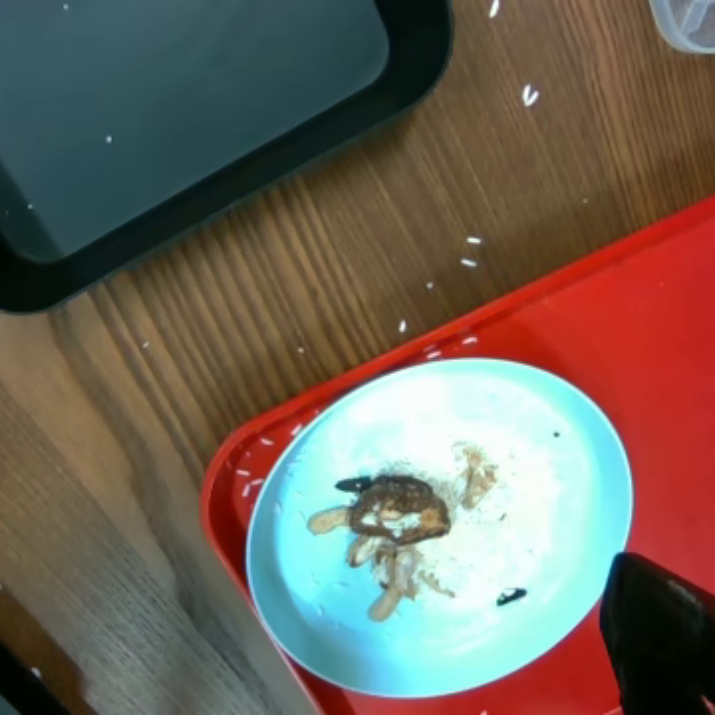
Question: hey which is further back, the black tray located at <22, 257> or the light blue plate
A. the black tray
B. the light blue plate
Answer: B

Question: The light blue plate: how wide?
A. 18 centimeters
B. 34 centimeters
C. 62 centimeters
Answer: A

